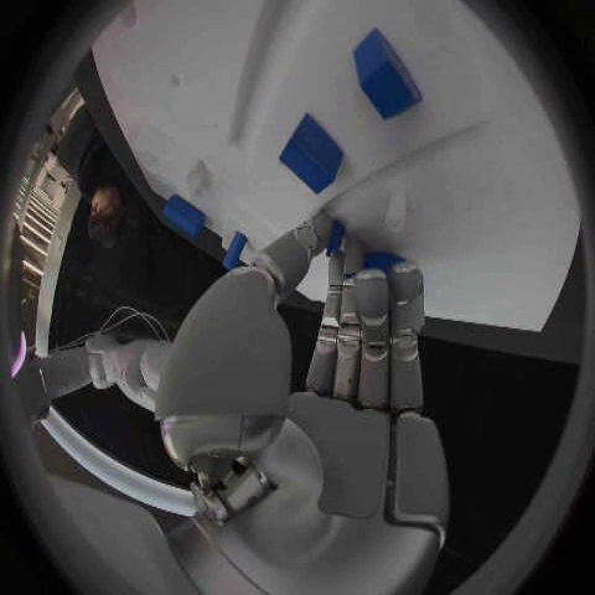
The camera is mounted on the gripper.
> What's the spatial distance between pixel (212, 140) and pixel (249, 182), in millimetres? Format: JSON
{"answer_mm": 38}
> What's the depth of pixel (396, 149) in this frame, in millimetres? Format: JSON
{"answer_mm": 48}
> how far away is pixel (264, 135) from the camera in this shot
I need it in millimetres. Format: JSON
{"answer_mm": 72}
